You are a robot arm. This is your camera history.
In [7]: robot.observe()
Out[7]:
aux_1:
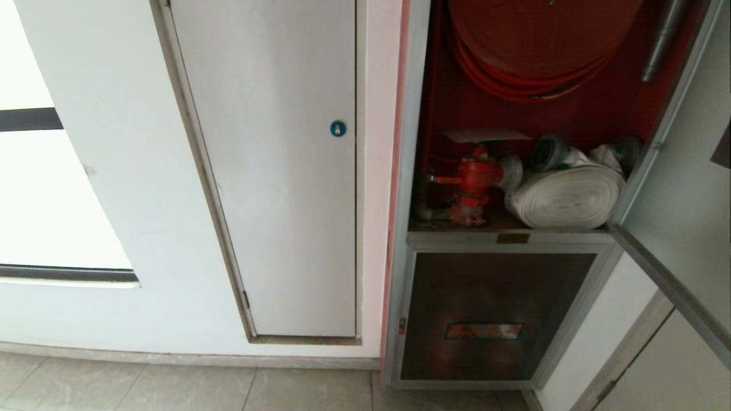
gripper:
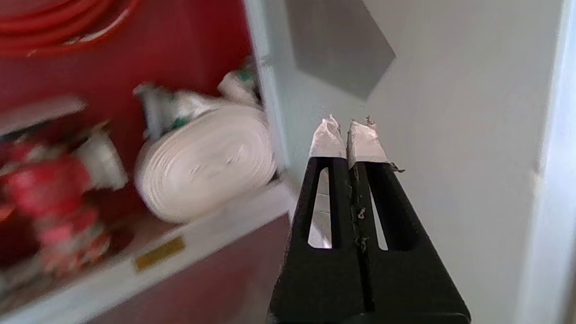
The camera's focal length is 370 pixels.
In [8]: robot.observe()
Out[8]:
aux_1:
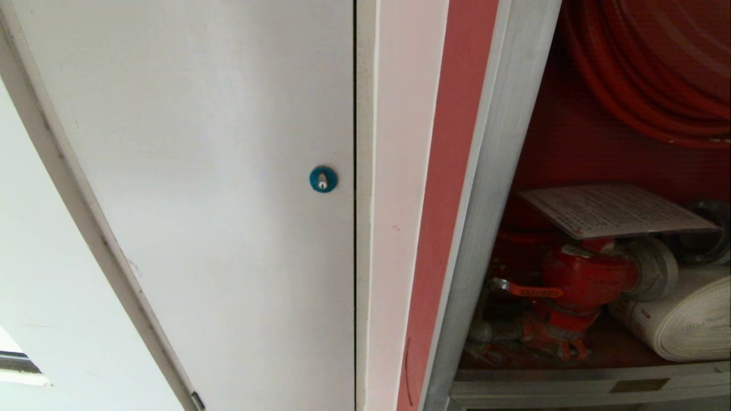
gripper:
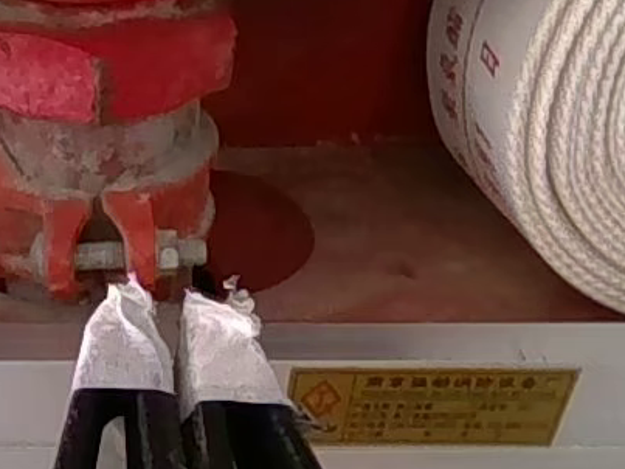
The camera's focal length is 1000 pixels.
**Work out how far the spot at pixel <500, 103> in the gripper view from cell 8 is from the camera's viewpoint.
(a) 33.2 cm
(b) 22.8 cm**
a

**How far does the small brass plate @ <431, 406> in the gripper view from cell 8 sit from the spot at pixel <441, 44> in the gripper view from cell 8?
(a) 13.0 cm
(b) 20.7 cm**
a

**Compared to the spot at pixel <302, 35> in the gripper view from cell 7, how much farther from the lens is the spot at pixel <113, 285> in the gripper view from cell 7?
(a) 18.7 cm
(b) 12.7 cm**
b

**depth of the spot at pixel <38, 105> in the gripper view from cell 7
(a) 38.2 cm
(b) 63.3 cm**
b

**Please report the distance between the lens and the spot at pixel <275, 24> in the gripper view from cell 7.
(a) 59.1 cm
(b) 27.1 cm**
a

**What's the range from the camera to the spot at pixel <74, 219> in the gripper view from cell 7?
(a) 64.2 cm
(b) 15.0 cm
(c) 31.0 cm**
a

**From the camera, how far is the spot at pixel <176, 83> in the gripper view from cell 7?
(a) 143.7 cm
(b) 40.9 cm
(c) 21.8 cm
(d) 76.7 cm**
d

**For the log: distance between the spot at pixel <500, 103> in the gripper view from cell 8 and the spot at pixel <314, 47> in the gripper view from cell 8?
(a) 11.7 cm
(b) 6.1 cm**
a

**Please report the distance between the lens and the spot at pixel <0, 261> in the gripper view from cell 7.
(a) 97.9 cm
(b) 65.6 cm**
b

